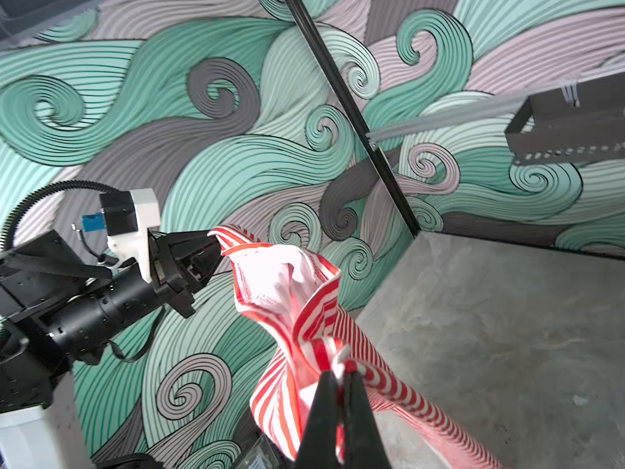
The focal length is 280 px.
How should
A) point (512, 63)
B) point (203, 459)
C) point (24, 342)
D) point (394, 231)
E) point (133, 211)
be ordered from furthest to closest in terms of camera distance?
point (394, 231), point (203, 459), point (512, 63), point (24, 342), point (133, 211)

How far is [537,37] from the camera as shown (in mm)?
438

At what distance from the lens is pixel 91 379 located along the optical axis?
0.65 metres

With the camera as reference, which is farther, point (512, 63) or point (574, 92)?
point (512, 63)

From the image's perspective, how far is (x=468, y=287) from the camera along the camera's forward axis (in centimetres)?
73.4

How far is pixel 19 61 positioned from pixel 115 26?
0.549 feet

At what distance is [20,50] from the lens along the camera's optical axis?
537 millimetres

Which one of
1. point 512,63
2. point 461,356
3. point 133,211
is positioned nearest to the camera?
point 133,211

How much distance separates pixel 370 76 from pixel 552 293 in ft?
2.19

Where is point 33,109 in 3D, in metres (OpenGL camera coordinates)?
(-0.498, 0.211, -0.555)

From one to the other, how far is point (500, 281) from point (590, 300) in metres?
0.18

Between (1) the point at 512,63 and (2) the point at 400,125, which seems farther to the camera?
(2) the point at 400,125

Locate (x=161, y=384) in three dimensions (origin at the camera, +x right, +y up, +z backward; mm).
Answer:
(-350, -328, -715)

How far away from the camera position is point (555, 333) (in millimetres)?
539

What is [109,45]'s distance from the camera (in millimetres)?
592

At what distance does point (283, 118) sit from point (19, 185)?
21.32 inches

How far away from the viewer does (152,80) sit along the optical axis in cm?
63.1

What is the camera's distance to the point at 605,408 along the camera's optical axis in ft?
1.40

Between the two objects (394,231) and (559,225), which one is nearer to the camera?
(559,225)

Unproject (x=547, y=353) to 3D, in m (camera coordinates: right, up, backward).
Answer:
(0.463, -0.220, -0.524)

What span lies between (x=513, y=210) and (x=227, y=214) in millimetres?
747

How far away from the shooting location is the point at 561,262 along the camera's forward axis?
620mm

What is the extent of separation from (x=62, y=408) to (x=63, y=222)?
0.36 metres
